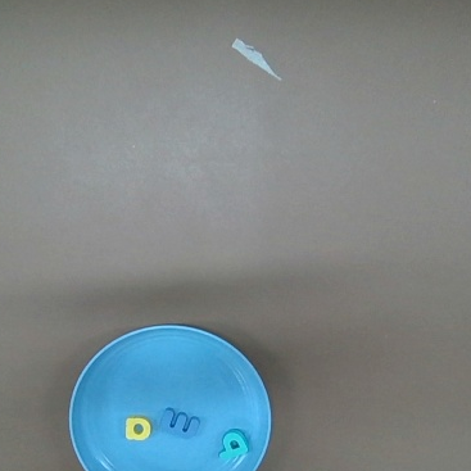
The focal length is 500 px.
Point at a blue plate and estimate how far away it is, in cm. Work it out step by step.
Position in the image: (170, 415)
Endpoints: (69, 420), (270, 420)
Size in pixels = 270 - 69 = 201 px
Real size ≈ 19.9 cm
Distance = focal length × real size / size in pixels = 500 × 19.9 / 201 = 49.5 cm
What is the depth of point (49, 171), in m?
0.473
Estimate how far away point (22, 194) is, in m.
0.477
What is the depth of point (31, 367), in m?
0.507
